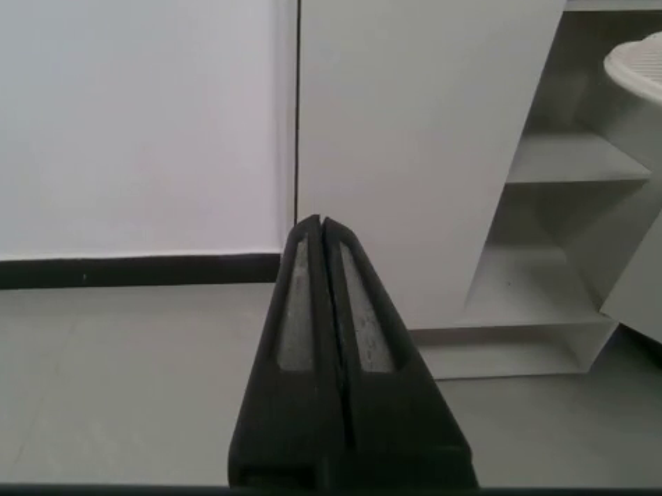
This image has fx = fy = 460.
Point (233, 240) has a depth from the camera of 943 millimeters.
The nearer to the camera, of point (655, 439) and point (409, 50), is point (409, 50).
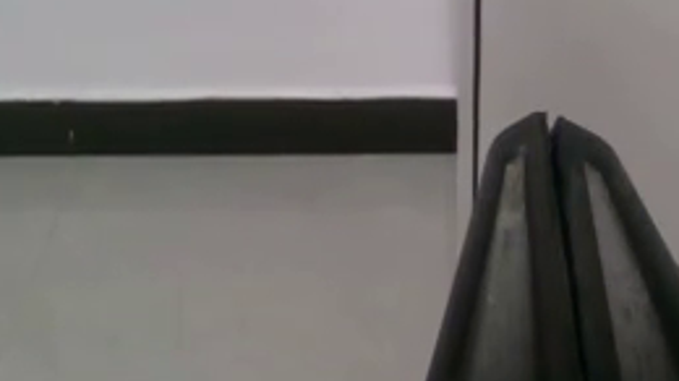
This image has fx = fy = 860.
Point (437, 97) has a depth from the camera of 918 millimeters.
